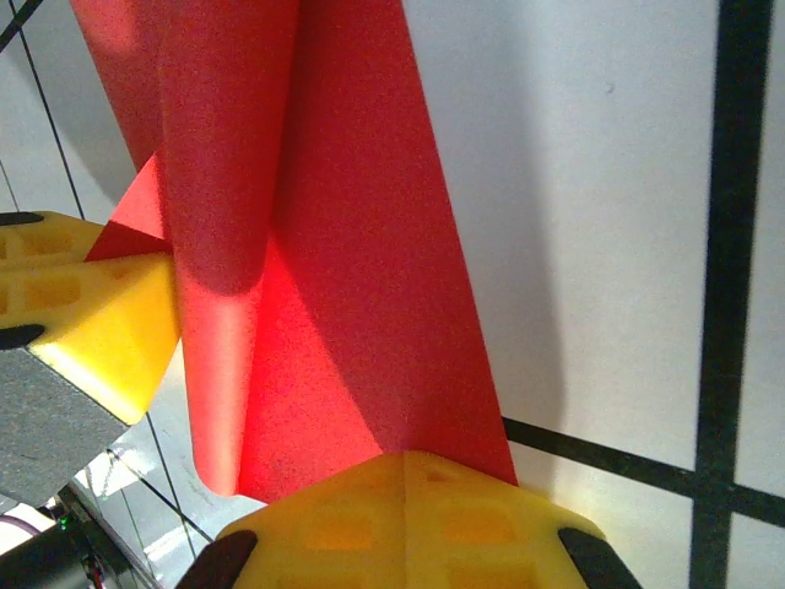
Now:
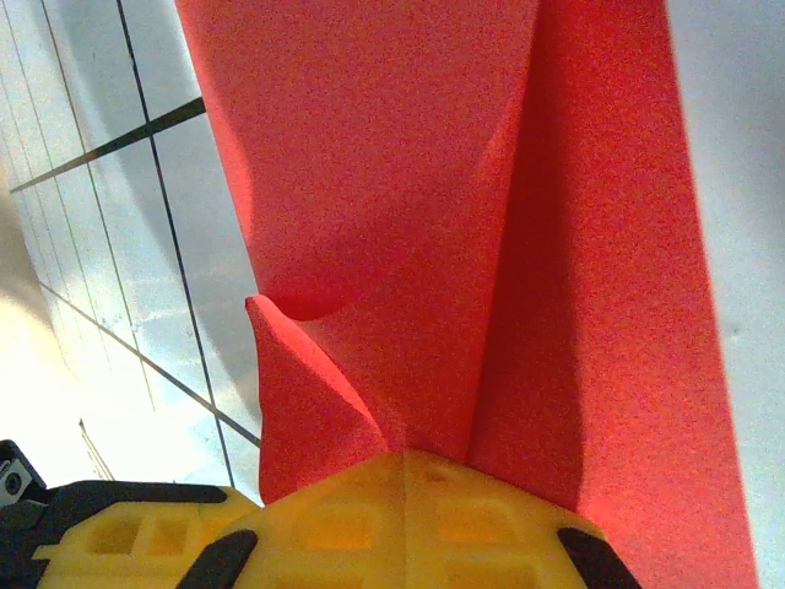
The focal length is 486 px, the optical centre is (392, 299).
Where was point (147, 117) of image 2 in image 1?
[13, 9]
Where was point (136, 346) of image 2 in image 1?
hidden
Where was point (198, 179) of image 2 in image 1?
[63, 59]
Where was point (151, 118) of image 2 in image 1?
[16, 8]
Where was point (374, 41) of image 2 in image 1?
out of view
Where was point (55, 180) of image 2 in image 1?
out of view
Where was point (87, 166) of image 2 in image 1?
out of view
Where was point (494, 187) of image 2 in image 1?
out of view
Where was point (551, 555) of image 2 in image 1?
on the gripper
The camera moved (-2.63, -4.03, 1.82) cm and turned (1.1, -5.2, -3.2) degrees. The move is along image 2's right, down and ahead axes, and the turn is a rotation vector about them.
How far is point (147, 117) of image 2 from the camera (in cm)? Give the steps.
Same point in image 1: (13, 9)
Lens distortion: small
With the camera's turn undone = (13, 9) rotated by (-1.1, 5.2, 3.2) degrees = (98, 21)
Shift in y = 21 - 117 = -96 px
Pixels from centre = 21 - 299 = -278 px
Depth = (focal length * move down - pixels from centre * move ahead) / shift = (486 * (-4.03) - (-278) * 1.82) / (-96) = (-1958.58 - (-505.96)) / (-96) = -1452.62 / (-96) = 15.1 cm
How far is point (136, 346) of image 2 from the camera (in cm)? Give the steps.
Same point in image 1: hidden, so can't triangulate
Depth ~ 25.3 cm
